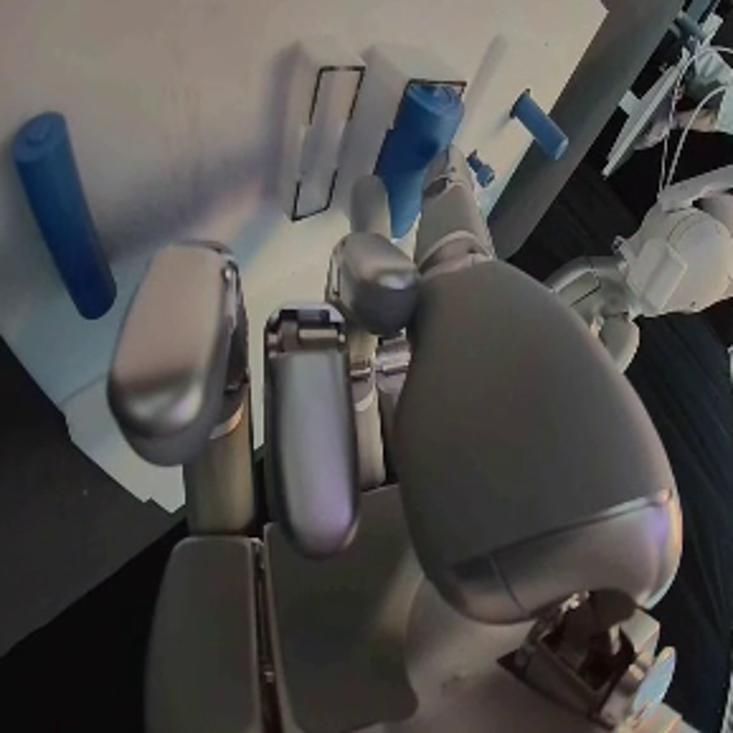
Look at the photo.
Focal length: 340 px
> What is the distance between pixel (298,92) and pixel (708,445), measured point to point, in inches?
Best guess: 80.8 in.
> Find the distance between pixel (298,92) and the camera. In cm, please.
The camera is 9.3 cm from pixel (298,92).
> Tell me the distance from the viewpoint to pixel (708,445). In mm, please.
Looks like 1146 mm.
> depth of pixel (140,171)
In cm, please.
Roughly 8.4 cm.
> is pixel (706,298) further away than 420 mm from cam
Nope.
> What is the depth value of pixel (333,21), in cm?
8.4 cm or so.
